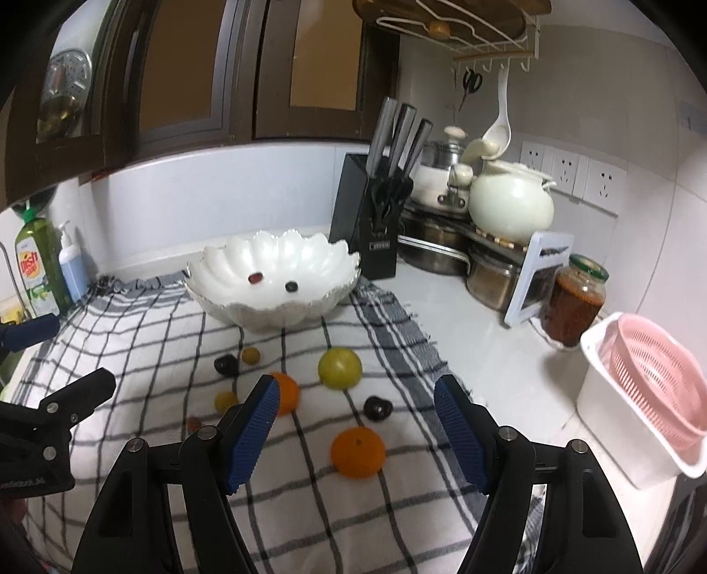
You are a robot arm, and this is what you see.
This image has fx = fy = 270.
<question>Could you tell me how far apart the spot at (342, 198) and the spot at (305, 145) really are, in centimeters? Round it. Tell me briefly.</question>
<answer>Somewhere around 16 centimeters.</answer>
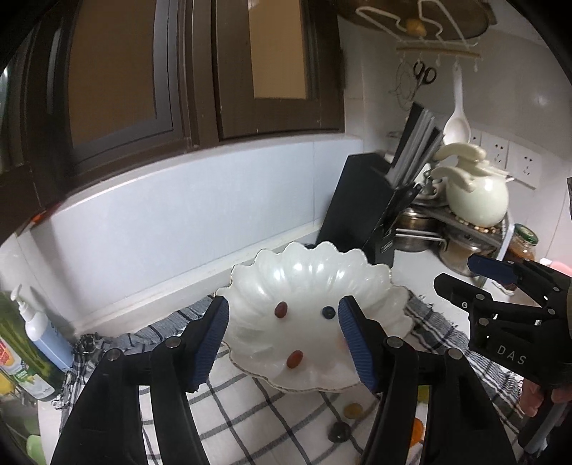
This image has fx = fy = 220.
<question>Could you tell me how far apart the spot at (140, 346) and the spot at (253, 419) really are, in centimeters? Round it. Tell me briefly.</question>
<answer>Somewhere around 23 centimeters.</answer>
